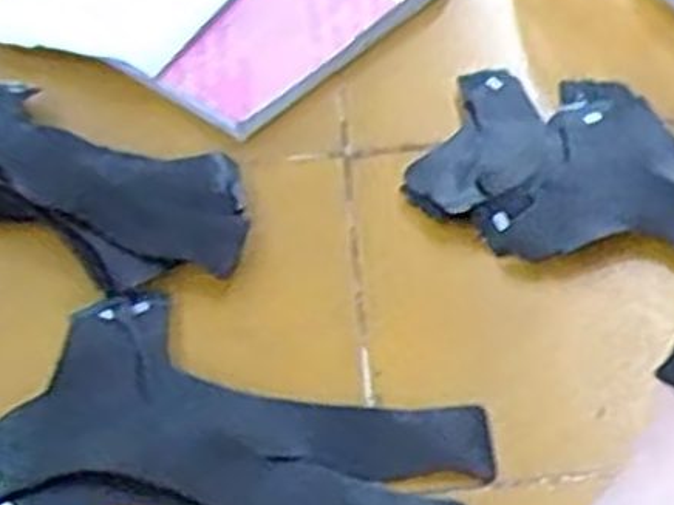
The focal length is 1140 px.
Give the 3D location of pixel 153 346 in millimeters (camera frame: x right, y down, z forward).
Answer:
(-78, 40, 493)

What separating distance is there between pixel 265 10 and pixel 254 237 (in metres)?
0.16

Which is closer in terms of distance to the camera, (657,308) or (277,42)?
(657,308)

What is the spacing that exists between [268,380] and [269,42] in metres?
0.21

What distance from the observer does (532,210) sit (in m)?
0.52

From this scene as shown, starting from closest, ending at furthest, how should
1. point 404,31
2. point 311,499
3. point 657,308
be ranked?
1. point 311,499
2. point 657,308
3. point 404,31

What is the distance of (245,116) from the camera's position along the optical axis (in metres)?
0.58

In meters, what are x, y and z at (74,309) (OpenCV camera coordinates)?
(-0.117, 0.026, 0.522)

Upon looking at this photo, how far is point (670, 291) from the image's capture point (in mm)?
500

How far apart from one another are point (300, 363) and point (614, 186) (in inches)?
6.60

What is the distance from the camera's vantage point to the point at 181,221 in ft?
1.77

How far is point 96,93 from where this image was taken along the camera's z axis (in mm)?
624

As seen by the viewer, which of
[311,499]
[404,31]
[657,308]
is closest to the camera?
[311,499]

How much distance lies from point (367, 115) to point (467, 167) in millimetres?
72

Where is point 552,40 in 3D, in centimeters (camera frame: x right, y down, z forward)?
(12.2, -11.9, 64.3)

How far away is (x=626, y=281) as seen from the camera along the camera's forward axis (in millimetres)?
509

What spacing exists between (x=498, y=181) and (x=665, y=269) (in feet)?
0.29

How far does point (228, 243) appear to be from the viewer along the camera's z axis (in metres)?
0.54

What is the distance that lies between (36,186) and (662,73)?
32.7 cm

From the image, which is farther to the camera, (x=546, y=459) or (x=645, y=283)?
(x=645, y=283)

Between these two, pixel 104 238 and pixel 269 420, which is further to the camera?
pixel 104 238

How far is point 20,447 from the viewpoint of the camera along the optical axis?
1.518 ft

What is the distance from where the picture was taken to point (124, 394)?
1.570ft
